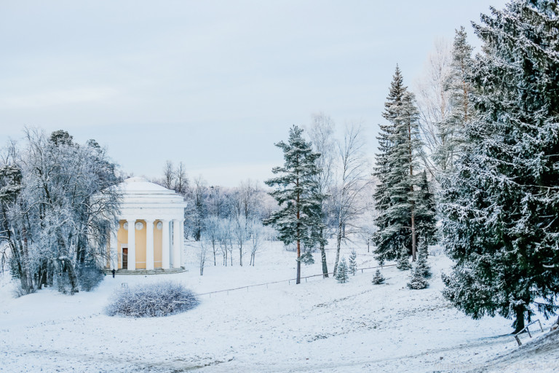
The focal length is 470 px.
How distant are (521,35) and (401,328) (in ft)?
40.5

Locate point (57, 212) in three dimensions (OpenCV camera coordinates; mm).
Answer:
(-13512, 1570, 28312)

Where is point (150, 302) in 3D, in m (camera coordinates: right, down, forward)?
(-7.17, 6.44, 25.84)

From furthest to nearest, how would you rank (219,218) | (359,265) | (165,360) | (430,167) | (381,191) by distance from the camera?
(219,218), (359,265), (381,191), (430,167), (165,360)

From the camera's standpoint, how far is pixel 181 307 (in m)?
26.7

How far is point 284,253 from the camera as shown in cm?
6359

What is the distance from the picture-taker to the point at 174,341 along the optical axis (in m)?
19.4

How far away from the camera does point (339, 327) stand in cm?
2064

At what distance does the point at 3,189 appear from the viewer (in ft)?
98.7

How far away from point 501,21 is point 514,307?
7846mm

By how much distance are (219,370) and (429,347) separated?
677 cm

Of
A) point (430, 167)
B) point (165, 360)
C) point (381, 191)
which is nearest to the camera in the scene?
point (165, 360)

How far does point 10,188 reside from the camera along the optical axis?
3016cm

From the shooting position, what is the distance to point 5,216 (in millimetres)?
29984

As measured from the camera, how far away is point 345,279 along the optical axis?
31.2m

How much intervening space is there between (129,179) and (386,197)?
24931 mm

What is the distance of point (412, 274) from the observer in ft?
86.1

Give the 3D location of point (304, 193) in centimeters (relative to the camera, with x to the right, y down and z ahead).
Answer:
(172, 47, 3194)

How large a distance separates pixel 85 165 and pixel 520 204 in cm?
2718

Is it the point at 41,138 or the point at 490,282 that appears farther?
the point at 41,138

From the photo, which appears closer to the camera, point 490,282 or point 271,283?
point 490,282

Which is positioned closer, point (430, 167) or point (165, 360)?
point (165, 360)

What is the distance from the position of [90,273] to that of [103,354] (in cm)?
1645
